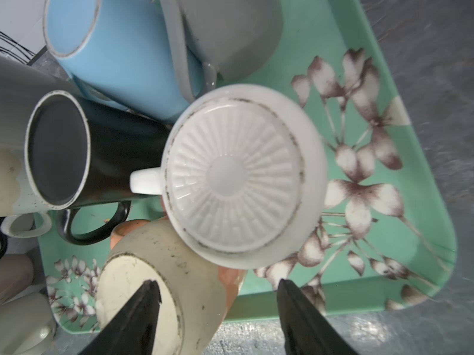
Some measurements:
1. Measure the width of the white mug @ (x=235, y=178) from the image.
About 8.6 centimetres, judging by the image.
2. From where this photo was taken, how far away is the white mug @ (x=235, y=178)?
Close to 9.7 centimetres.
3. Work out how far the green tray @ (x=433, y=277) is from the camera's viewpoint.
It's 12.6 centimetres away.
